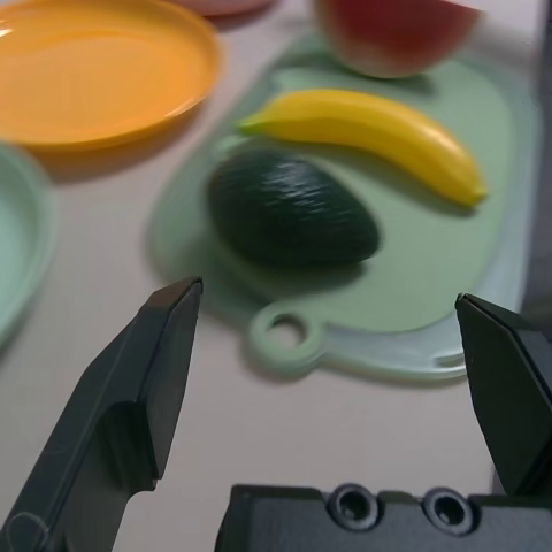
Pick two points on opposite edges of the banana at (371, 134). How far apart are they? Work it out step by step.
Actual size ≈ 13.9 cm
Endpoints: (271, 100), (478, 170)
Apparent size = √((478 - 271)² + (170 - 100)²) = 219 px
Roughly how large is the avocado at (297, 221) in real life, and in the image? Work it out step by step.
Actual size ≈ 8.2 cm
Endpoints: (215, 170), (359, 261)
Apparent size = √((359 - 215)² + (261 - 170)²) = 170 px
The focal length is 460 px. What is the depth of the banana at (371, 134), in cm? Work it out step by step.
Distance from the camera = focal length · actual size / apparent size = 460 · 13.9 / 219 = 29.2 cm
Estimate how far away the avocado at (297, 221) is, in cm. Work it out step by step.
Distance from the camera = focal length · actual size / apparent size = 460 · 8.2 / 170 = 22.2 cm
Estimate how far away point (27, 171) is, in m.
0.246
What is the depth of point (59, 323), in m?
0.223
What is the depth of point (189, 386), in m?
0.207
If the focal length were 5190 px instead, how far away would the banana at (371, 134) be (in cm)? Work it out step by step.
Distance from the camera = focal length · actual size / apparent size = 5190 · 13.9 / 219 = 329.4 cm
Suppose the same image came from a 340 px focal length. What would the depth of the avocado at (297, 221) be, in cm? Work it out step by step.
Distance from the camera = focal length · actual size / apparent size = 340 · 8.2 / 170 = 16.4 cm
